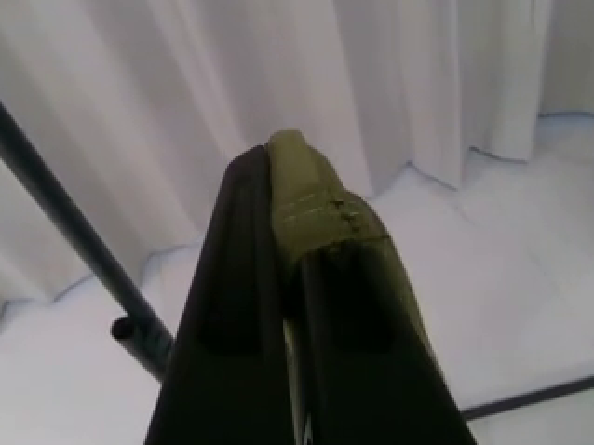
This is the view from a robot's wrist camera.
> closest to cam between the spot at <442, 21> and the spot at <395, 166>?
The spot at <442, 21>
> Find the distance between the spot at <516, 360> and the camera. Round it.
1.2 meters
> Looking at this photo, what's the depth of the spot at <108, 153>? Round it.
1.2 meters
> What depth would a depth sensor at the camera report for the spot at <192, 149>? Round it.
1.2 meters
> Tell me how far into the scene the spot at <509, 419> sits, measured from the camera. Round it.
1.2 meters
